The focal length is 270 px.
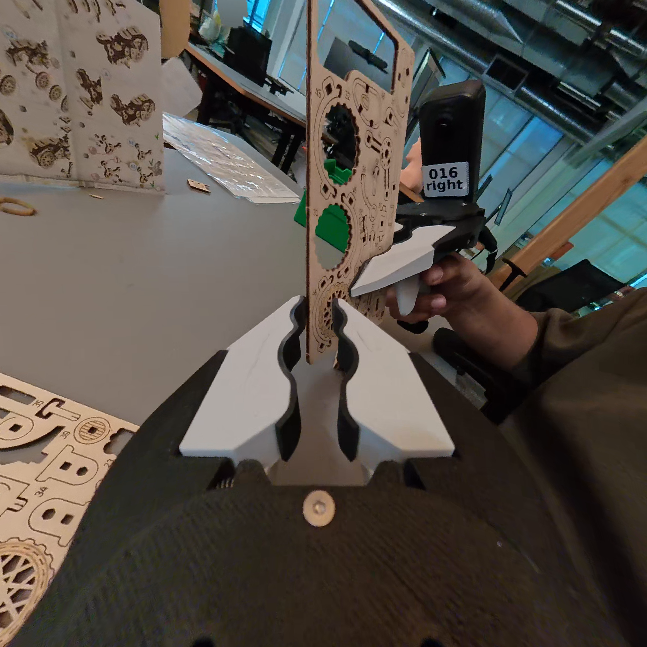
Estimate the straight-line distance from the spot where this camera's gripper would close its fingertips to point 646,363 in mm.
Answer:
283

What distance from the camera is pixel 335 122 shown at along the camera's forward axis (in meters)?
3.13

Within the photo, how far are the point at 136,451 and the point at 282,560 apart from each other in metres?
0.04

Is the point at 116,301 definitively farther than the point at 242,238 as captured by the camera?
No

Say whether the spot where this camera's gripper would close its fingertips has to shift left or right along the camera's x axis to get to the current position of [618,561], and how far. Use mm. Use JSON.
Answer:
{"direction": "right", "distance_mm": 179}

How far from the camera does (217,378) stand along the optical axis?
83 millimetres

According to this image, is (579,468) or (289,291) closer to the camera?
(579,468)

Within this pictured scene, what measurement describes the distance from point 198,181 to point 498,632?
0.49 metres

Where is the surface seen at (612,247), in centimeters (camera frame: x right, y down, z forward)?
(474.8, -124.2, 445.6)

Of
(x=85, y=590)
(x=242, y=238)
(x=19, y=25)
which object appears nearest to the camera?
(x=85, y=590)

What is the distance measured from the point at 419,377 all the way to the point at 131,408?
0.535 ft

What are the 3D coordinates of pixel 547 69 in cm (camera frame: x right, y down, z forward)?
(302.1, -341.6, 365.6)

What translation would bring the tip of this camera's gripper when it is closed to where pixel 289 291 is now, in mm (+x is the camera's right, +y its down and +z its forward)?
(-42, -24, 179)

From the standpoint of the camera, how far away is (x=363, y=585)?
0.136 ft

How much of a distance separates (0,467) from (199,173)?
0.45 metres

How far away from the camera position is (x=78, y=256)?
0.694 ft

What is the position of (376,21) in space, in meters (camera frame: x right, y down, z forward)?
(0.027, -0.155, 0.139)

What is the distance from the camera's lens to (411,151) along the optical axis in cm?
159.2

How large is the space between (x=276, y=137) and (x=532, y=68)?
13.699ft

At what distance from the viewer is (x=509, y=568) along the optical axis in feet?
0.14

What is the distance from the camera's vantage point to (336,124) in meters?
3.13

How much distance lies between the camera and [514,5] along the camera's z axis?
10.460ft

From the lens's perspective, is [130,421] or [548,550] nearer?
[548,550]

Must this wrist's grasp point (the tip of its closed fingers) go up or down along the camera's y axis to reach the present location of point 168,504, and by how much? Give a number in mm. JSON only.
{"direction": "down", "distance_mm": 50}

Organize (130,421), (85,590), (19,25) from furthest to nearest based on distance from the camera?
(19,25) → (130,421) → (85,590)

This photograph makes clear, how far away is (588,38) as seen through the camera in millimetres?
2967

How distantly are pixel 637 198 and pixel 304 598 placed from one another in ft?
22.32
